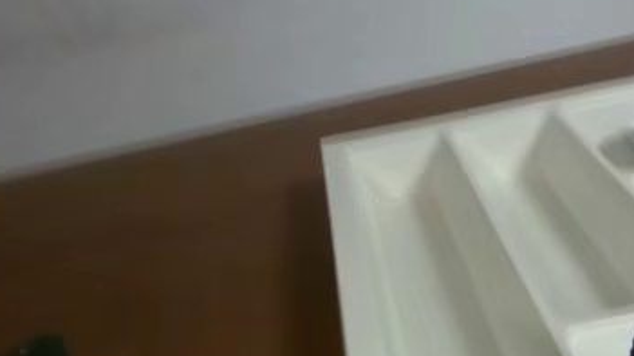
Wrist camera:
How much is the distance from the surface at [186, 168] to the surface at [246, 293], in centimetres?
20.3 cm
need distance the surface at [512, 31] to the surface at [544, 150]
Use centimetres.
23.9 cm
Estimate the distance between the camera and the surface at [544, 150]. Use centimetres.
42.4 cm
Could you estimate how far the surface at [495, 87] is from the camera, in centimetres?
57.9 cm
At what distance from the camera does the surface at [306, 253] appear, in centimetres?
41.7 cm
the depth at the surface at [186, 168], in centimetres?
56.3 cm
